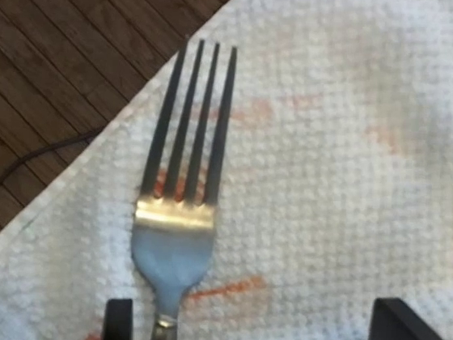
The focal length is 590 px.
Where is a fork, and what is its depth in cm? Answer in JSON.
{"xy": [172, 227], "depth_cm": 19.5}
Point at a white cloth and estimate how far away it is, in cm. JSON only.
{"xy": [442, 179], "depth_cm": 20.7}
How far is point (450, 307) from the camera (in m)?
0.194
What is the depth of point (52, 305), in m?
0.191
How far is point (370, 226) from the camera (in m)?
0.202
